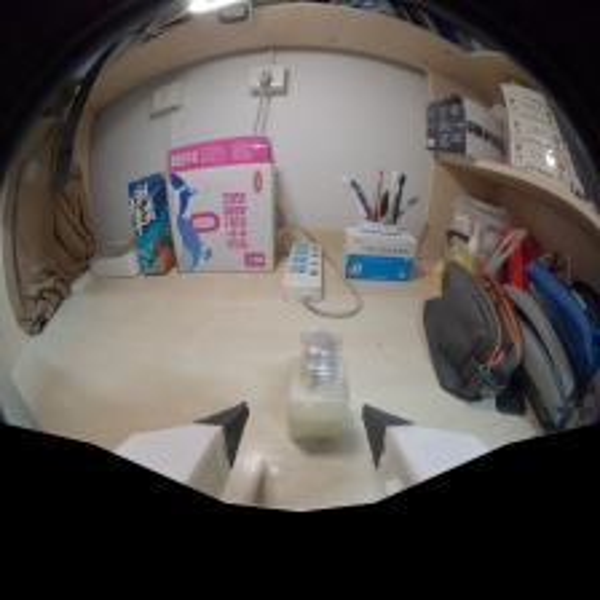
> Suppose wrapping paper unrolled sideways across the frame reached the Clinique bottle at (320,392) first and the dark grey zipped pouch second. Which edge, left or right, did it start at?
Left
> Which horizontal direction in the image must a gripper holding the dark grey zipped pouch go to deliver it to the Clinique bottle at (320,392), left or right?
Left
